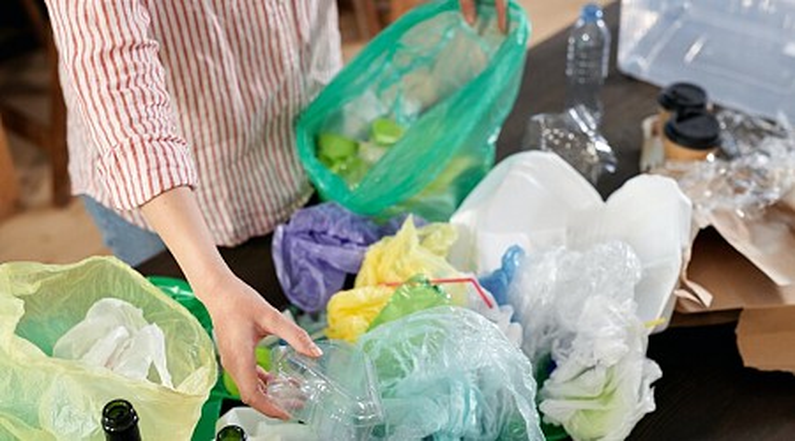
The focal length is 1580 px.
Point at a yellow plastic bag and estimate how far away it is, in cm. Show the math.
Pixel: (391, 276)
Edge pixels: (325, 330), (454, 230)
Size in the image = sqrt((454 - 325)^2 + (330 - 230)^2) = 163 px
Real size: about 21.9 cm
Distance = focal length * real size / size in the image = 1580 * 21.9 / 163 = 212.3 cm
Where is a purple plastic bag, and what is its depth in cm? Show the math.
Pixel: (322, 251)
Edge pixels: (281, 286), (398, 219)
Size in the image = sqrt((398 - 281)^2 + (286 - 219)^2) = 135 px
Real size: about 18.8 cm
Distance = focal length * real size / size in the image = 1580 * 18.8 / 135 = 220.0 cm
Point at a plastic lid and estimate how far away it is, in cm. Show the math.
Pixel: (693, 129)
Edge pixels: (665, 127), (719, 133)
Size in the image = sqrt((719 - 665)^2 + (133 - 127)^2) = 54 px
Real size: about 8.4 cm
Distance = focal length * real size / size in the image = 1580 * 8.4 / 54 = 245.8 cm
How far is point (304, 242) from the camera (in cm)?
221.8
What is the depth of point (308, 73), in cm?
236.4
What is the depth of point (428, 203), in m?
2.336
